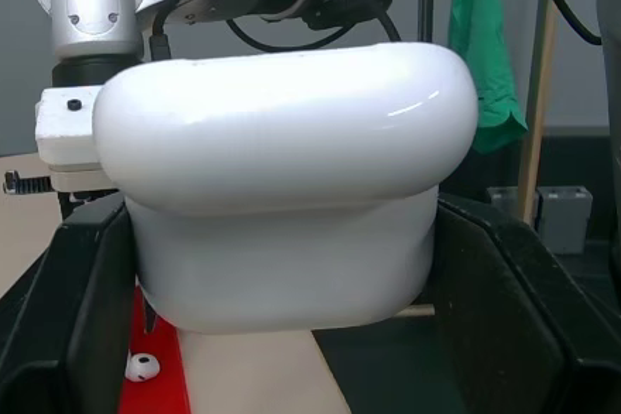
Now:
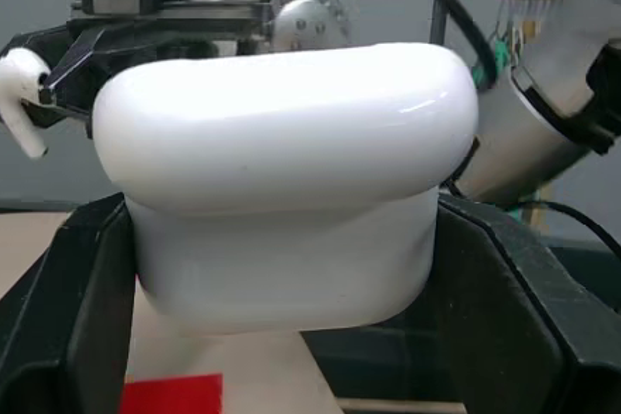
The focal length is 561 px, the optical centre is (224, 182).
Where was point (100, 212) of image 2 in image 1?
on the gripper
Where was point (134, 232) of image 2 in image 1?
on the gripper
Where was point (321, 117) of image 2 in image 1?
moved
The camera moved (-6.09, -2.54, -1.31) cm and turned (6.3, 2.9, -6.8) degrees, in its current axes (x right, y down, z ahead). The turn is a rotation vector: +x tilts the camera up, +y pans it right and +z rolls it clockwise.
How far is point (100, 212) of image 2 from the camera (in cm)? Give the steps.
Match in image 1: it moves with the camera, so can't triangulate
Depth ≈ 8.9 cm
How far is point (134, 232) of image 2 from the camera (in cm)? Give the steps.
Match in image 1: it moves with the camera, so can't triangulate
Depth ≈ 9.2 cm
